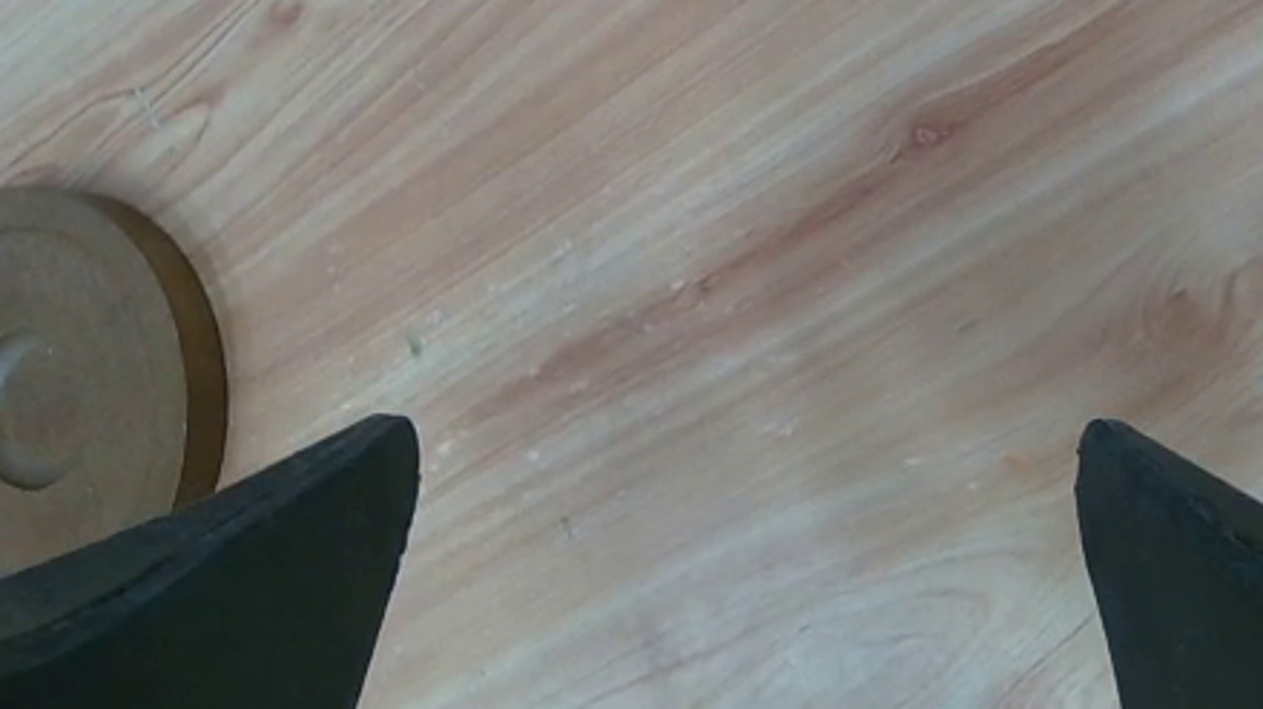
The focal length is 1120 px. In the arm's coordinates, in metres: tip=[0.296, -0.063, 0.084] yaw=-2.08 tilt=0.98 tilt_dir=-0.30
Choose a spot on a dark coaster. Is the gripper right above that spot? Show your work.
Dark coaster: pixel (38, 380)
Spot straight below the gripper: (868, 432)
Gap right in the picture ~ -0.214 m
Gap up in the picture ~ 0.011 m
Picture right, in the arm's axes = (cos(yaw), sin(yaw)) = (cos(-2.08), sin(-2.08)) = (-0.487, -0.873)
Picture up, in the arm's axes = (-sin(yaw), cos(yaw)) = (0.873, -0.487)
Move = gap right * picture right + gap up * picture up = -0.214 * (-0.487, -0.873) + 0.011 * (0.873, -0.487) = (0.114, 0.181) m
Target = tip + move = (0.296, -0.063) + (0.114, 0.181) = (0.410, 0.118) m
Distance to move = sqrt(0.114**2 + 0.181**2) = 0.214 m
Lined up (within 0.02 m)? 0.214 >= 0.02, so no
